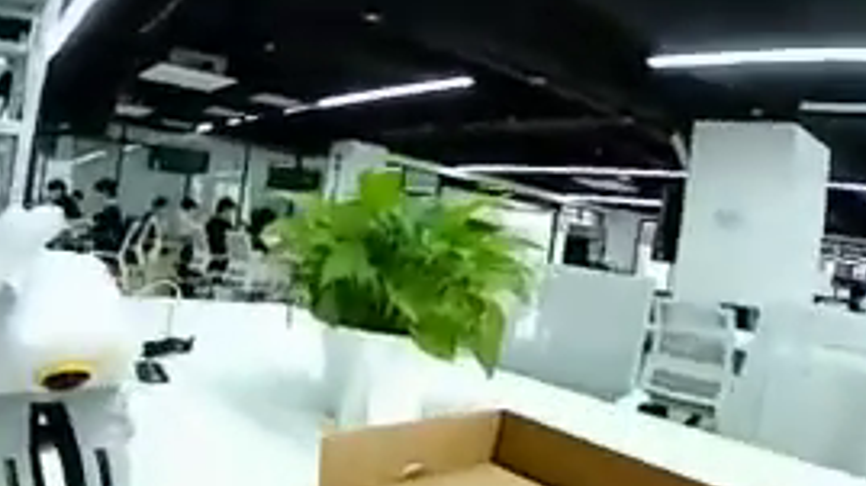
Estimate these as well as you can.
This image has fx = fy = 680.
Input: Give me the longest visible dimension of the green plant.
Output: Roughly 33.6 cm.
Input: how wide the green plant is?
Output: Roughly 17.5 cm.
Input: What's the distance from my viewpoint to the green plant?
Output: Roughly 84.0 cm.
